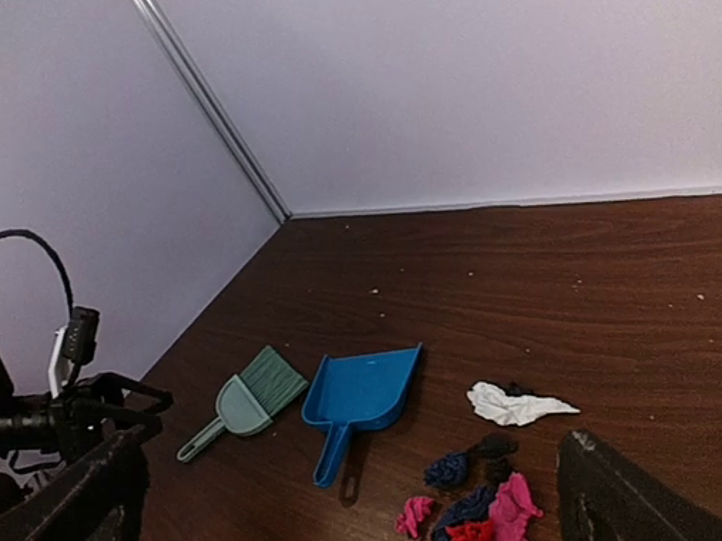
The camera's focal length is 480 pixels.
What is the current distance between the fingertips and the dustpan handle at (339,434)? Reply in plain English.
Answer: Something like 39.6 centimetres.
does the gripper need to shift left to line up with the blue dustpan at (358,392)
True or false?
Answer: False
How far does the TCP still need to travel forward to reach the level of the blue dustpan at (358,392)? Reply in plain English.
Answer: Looks like 32.3 centimetres.
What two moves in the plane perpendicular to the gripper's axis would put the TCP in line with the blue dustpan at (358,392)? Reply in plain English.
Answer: Shift 1.2 centimetres to the right and 29.9 centimetres down.
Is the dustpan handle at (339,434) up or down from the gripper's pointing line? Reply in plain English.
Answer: Go down.
